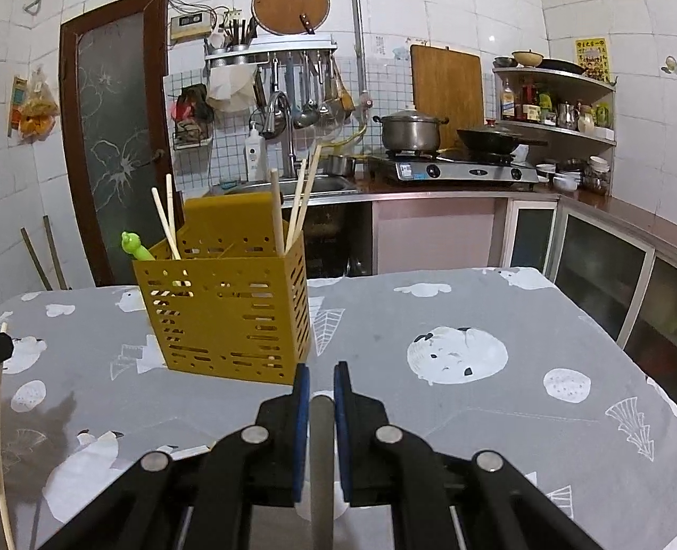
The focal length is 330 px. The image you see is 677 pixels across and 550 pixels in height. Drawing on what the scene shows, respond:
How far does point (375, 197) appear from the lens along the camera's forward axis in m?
1.04

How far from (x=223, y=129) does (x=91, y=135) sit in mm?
731

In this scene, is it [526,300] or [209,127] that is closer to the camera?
[526,300]

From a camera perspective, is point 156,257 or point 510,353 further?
point 510,353

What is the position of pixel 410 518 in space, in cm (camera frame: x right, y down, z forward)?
(1.3, 4.3, 4.5)

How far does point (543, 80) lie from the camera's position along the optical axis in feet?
4.31

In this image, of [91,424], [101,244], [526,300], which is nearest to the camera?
[91,424]

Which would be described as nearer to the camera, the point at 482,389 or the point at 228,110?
the point at 482,389

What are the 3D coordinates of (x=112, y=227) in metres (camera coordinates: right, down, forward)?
(-1.196, -0.263, 1.436)

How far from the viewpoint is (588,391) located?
0.802 feet

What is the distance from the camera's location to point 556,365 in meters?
0.29

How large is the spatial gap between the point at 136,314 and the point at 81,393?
159 mm

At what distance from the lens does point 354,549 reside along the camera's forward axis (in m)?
0.15

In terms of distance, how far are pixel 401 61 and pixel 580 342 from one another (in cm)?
156.7

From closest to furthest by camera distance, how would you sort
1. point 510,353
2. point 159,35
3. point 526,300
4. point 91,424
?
point 91,424
point 510,353
point 526,300
point 159,35

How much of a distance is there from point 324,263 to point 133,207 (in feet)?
3.39

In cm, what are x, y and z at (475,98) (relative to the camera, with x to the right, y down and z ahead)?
(75.7, -96.5, 149.8)

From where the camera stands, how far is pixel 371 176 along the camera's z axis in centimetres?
137.3

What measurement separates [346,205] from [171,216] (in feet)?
2.90

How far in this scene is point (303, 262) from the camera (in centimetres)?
31.1

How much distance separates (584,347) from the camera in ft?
1.00

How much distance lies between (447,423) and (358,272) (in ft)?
3.55

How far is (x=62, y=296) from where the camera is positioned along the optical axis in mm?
451
